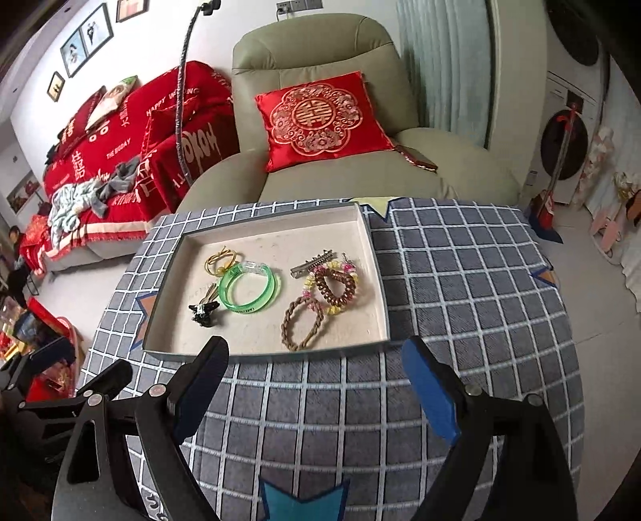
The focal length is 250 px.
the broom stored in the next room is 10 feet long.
What's nearer the camera in this picture, the spot at 506,280 or the shallow rectangular cream-lined tray at 256,232? Format: JSON

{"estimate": "spot at 506,280"}

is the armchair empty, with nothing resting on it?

no, there's a cushion on it

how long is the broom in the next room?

it's 10 feet long.

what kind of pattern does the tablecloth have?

it has a grid of pale lines over dark grey, with some star shapes.

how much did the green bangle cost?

can't tell from the photo

